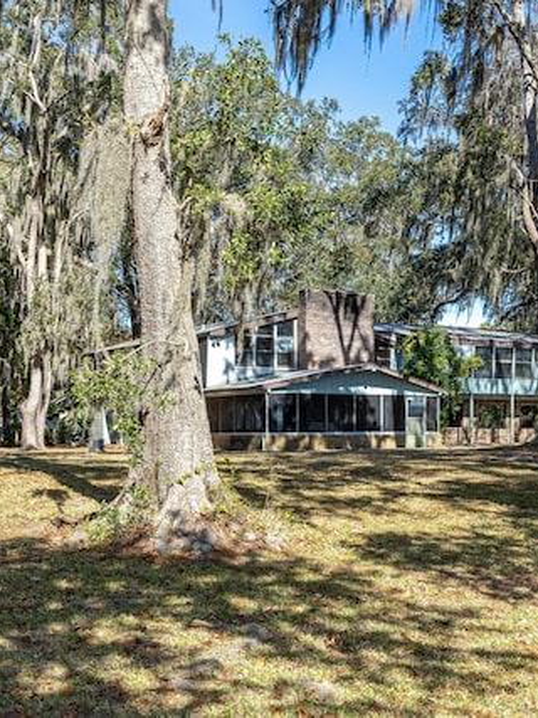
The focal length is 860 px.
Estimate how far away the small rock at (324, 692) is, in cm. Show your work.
Endpoints: (304, 691), (340, 693)
Physical size ≈ 19.5 cm
Size in pixels = sqrt((340 - 304)^2 + (693 - 691)^2) = 36 px
Depth = focal length * physical size / size in pixels = 860 * 19.5 / 36 = 465.8 cm
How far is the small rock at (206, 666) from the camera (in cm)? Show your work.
Endpoints: (189, 670), (222, 662)
Physical size ≈ 19.1 cm
Size in pixels = sqrt((222 - 189)^2 + (670 - 662)^2) = 34 px
Depth = focal length * physical size / size in pixels = 860 * 19.1 / 34 = 483.1 cm
